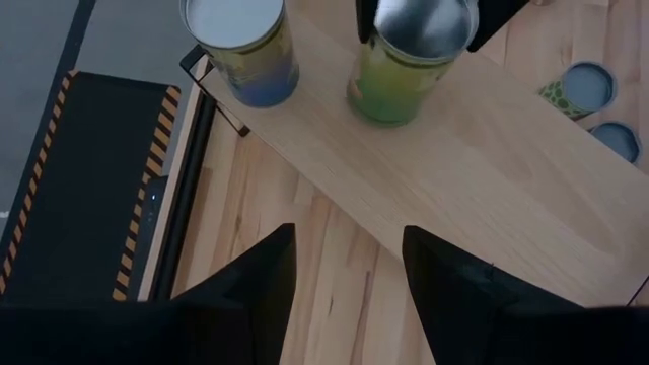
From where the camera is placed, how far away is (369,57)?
21.2 cm

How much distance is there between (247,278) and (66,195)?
158.0 cm

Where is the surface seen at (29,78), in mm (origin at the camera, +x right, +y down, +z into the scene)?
(-1265, -457, 1385)

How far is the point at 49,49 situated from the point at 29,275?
3.127 feet

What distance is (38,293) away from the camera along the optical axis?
122.1 centimetres

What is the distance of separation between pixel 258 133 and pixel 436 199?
6.63 inches

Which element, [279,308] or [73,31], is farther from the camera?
[73,31]

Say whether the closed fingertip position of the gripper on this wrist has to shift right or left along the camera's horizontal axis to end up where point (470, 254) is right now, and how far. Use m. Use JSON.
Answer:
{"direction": "right", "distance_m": 0.026}

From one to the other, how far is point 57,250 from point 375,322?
1.38 metres

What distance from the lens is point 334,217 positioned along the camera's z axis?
1.397 feet

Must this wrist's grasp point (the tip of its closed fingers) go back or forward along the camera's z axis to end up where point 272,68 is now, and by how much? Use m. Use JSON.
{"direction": "forward", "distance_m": 0.135}

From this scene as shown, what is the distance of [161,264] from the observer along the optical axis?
1.326 ft

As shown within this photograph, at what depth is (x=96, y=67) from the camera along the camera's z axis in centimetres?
138.8

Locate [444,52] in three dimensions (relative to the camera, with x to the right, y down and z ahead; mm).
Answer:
(68, -77, 189)

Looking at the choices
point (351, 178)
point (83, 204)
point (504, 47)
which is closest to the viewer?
point (351, 178)

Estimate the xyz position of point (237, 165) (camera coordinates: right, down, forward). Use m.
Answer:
(-0.119, -0.027, 0.439)

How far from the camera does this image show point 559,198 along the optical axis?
0.924 feet

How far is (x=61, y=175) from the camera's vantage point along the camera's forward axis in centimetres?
129.6

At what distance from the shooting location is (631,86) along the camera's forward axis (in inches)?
17.55

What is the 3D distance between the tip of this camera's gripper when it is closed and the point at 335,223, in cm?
31.6

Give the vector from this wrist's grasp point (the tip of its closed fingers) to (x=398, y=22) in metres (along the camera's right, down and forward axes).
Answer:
(0.031, -0.114, 0.081)

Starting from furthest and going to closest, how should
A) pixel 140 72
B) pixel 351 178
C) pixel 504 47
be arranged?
pixel 140 72 > pixel 504 47 > pixel 351 178

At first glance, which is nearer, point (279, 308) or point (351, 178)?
point (279, 308)

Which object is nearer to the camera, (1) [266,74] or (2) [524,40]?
(1) [266,74]

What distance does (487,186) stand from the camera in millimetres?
285

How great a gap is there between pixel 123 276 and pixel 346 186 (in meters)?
1.26

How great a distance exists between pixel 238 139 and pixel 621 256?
42.3cm
